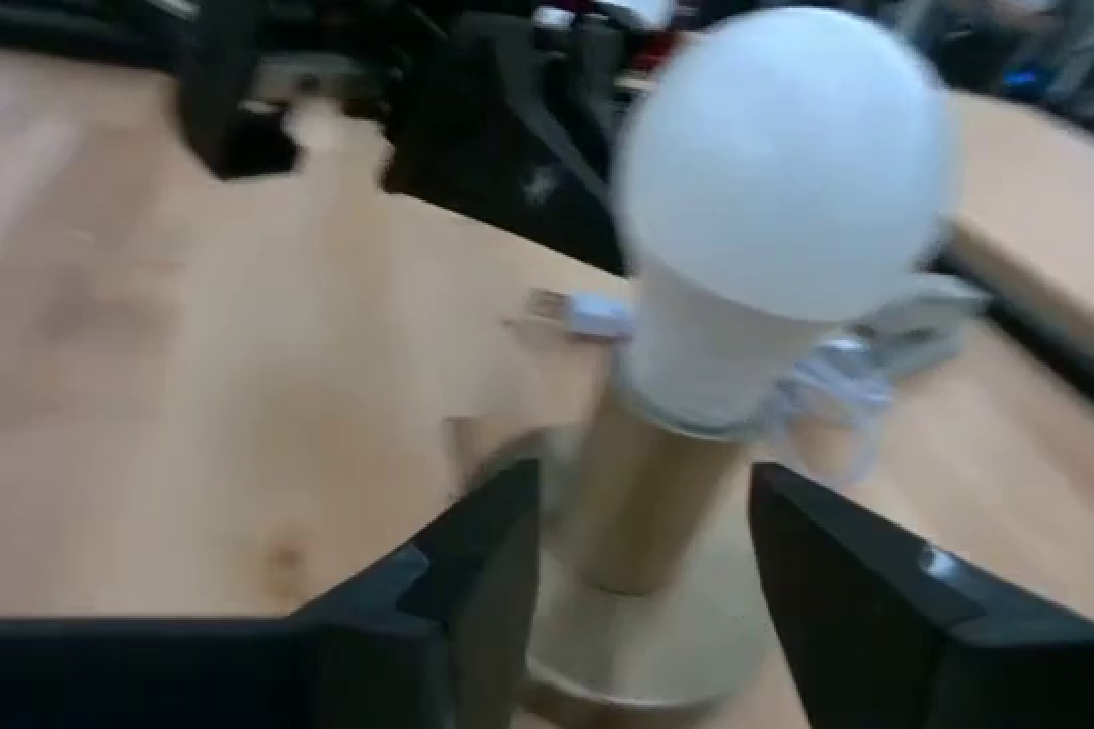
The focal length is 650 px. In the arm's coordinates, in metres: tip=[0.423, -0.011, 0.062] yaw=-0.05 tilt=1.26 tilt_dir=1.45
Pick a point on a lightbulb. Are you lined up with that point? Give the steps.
Lightbulb: pixel (785, 165)
Where the gripper would land if lowered vertically: (551, 689)
Gap right in the image: about 0.009 m
Gap up in the image: about 0.022 m
Image right, in the arm's axes = (cos(yaw), sin(yaw)) = (cos(-0.05), sin(-0.05)) = (0.999, -0.050)
Image up, in the arm's axes = (-sin(yaw), cos(yaw)) = (0.050, 0.999)
Move = gap right * image right + gap up * image up = 0.009 * (0.999, -0.050) + 0.022 * (0.050, 0.999) = (0.010, 0.022) m
New position = tip + move = (0.423, -0.011) + (0.010, 0.022) = (0.433, 0.011) m
Length of the move = sqrt(0.010^2 + 0.022^2) = 0.024 m
Lined up (within 0.02 m)? 0.024 >= 0.02, so no
